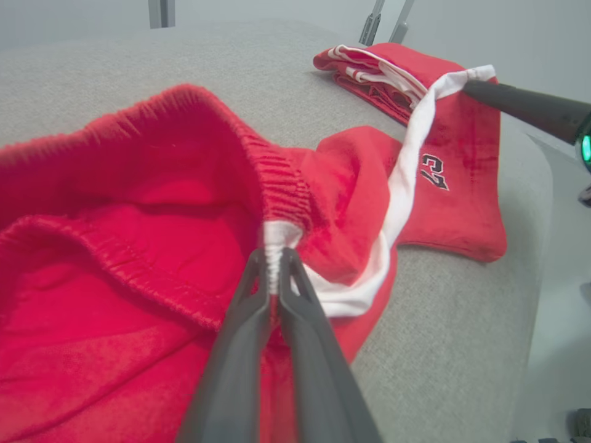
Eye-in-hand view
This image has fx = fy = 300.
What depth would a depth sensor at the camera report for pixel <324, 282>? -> 11.9 cm
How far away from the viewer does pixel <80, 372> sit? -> 9.5 cm
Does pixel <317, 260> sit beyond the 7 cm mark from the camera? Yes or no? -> yes
